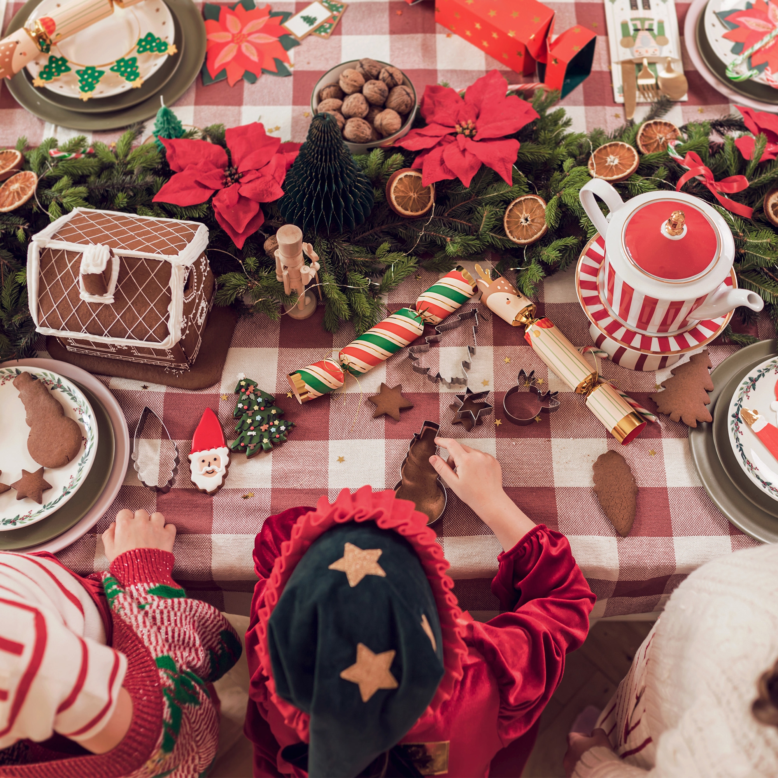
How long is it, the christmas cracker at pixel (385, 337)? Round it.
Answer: 25cm
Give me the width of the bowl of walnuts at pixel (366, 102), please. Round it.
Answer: 13cm
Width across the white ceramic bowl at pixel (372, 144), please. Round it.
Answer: 13cm
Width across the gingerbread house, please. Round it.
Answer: 21cm
